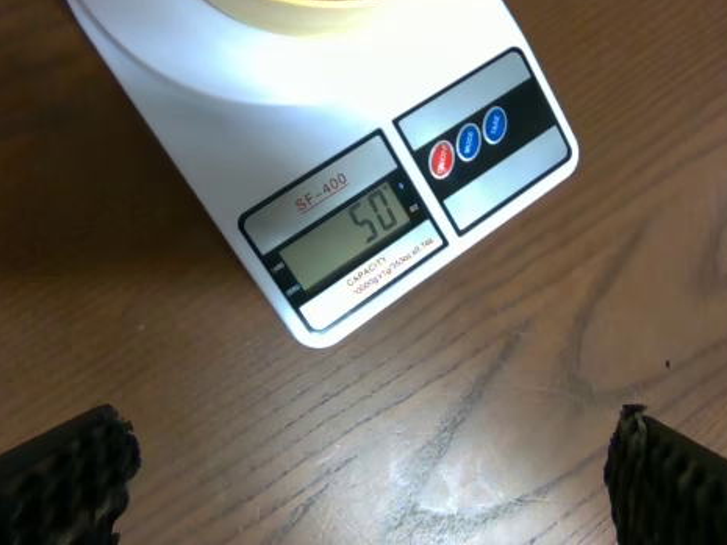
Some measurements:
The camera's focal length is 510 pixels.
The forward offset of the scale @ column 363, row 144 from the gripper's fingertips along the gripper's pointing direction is 13 centimetres.
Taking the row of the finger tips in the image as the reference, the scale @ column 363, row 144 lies above it.
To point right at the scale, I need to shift 0 centimetres to the left and 3 centimetres up.
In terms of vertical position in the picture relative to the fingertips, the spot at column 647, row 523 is further down.
